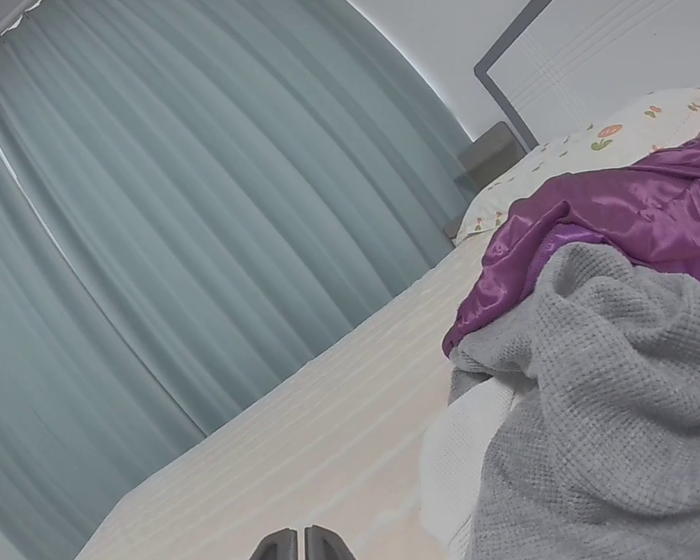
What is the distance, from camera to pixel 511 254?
24.3cm

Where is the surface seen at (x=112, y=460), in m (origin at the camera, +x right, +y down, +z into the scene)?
(-1.084, 0.786, 1.142)

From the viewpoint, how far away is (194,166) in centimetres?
126.7

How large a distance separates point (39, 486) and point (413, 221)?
2.305 metres

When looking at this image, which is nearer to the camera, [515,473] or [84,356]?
[515,473]

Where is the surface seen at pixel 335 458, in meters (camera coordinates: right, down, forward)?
(-0.013, 0.209, 0.361)

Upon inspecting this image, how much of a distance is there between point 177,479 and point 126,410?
2.339ft

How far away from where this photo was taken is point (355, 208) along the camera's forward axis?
137.2 centimetres

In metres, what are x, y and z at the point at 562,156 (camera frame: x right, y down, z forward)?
(0.452, -0.275, 0.673)

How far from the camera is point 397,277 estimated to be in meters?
1.382

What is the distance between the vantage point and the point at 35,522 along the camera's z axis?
1051 millimetres

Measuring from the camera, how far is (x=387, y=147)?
1.429 meters

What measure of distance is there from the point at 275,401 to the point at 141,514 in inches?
18.14

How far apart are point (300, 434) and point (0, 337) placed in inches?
67.48

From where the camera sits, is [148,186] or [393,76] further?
[393,76]

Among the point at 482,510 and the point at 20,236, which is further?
the point at 20,236

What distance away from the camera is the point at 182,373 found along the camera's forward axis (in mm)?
1215

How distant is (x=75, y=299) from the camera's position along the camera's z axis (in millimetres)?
1168

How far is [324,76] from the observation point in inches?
54.76

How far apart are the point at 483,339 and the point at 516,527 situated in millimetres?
138

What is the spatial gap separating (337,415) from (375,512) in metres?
0.254
